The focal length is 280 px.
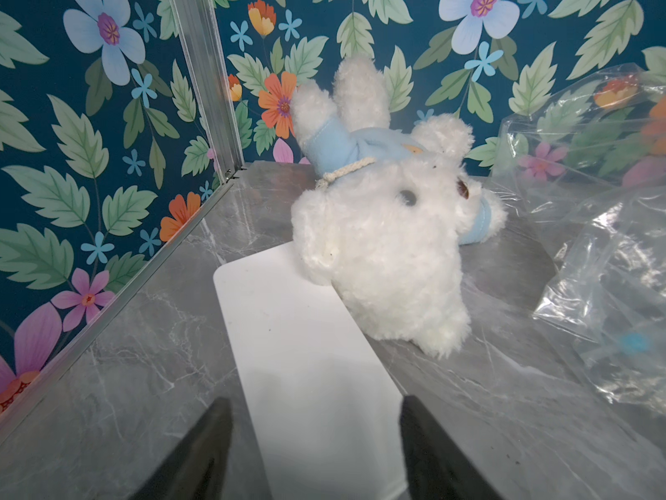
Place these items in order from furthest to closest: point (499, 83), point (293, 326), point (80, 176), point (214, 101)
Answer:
1. point (214, 101)
2. point (499, 83)
3. point (80, 176)
4. point (293, 326)

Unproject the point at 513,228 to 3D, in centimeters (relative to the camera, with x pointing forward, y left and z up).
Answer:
(31.3, -19.6, 2.2)

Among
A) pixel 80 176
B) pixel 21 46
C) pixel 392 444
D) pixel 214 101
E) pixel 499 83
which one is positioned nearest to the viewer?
pixel 392 444

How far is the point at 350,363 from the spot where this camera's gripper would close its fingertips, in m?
0.051

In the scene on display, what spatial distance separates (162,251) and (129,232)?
63 mm

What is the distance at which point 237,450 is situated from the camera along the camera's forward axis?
0.164m

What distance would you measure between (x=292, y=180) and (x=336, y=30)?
0.192 m

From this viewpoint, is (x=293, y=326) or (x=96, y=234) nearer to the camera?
(x=293, y=326)

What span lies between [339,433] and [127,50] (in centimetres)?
41.4

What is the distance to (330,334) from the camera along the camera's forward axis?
0.156 m

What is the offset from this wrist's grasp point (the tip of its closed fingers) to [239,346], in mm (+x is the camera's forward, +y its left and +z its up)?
(55, 47, 2)

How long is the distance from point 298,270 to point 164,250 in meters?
0.207

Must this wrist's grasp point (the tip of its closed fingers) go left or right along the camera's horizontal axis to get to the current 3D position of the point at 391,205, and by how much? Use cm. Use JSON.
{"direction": "right", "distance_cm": 4.0}

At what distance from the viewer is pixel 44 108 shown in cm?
23.7

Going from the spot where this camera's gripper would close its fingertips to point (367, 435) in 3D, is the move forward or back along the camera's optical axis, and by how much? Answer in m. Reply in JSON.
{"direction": "forward", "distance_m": 0.028}

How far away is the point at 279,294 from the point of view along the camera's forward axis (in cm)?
17.4

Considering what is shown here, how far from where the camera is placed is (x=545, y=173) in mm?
403

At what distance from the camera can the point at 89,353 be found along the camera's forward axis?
216mm

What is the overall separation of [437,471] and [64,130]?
14.64 inches

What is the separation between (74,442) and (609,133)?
1.968 feet

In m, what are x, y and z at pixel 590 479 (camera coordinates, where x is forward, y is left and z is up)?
(0.155, -0.138, -0.115)

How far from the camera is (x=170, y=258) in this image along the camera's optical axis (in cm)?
29.6

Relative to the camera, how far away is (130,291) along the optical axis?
26.4cm

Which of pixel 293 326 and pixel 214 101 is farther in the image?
pixel 214 101

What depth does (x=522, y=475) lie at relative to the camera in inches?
6.14

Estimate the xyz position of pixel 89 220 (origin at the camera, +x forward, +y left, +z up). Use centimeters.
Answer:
(28.2, 25.7, 2.9)

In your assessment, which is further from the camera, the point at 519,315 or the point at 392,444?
the point at 519,315
